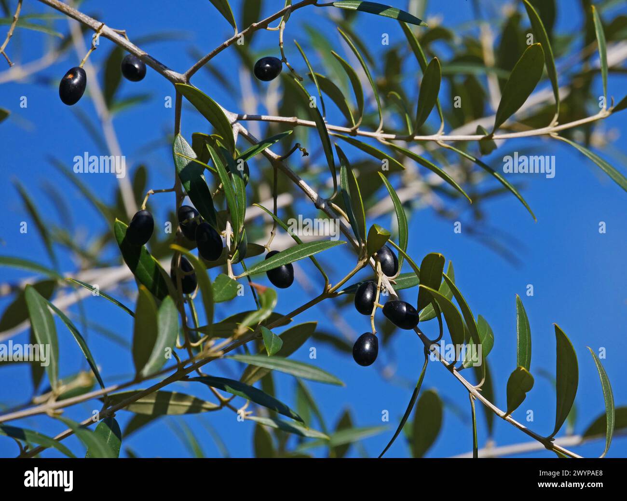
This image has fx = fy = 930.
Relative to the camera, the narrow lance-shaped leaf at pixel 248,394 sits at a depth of 16 inches.
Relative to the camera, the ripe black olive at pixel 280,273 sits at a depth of 17 inches.
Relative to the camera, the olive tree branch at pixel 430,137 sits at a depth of 19 inches.
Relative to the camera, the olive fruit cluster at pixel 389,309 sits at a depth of 16 inches.
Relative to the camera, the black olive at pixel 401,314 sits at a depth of 16 inches.
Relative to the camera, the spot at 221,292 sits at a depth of 15 inches.
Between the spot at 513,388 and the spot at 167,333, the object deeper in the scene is the spot at 513,388.
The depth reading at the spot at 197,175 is 16 inches.
